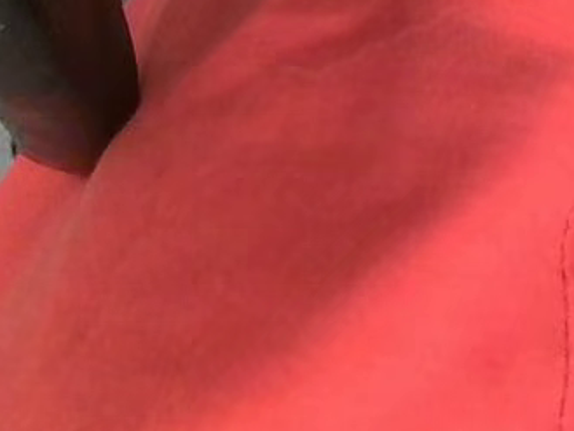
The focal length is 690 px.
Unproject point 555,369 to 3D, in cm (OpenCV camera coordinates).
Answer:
(2.9, 1.7, 7.5)

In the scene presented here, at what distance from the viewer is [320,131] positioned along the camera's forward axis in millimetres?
67

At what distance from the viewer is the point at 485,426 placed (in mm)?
71

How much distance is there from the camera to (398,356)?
0.065m

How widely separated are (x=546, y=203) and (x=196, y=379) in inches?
1.48

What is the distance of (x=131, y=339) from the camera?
0.211 ft

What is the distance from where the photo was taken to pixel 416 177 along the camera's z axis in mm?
63

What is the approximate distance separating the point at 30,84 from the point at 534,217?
5.1cm

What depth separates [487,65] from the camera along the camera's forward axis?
0.208 ft

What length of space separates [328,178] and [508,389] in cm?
3.0

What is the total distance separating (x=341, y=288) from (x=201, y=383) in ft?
0.048

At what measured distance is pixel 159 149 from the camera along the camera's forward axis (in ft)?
0.242

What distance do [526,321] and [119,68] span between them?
0.167 ft

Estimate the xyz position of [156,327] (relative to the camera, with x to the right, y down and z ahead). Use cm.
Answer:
(-1.2, 1.0, 6.4)

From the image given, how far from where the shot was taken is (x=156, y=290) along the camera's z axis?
0.214 feet

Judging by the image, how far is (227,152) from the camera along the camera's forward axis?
70mm

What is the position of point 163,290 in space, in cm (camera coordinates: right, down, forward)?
(-1.1, 0.7, 6.5)
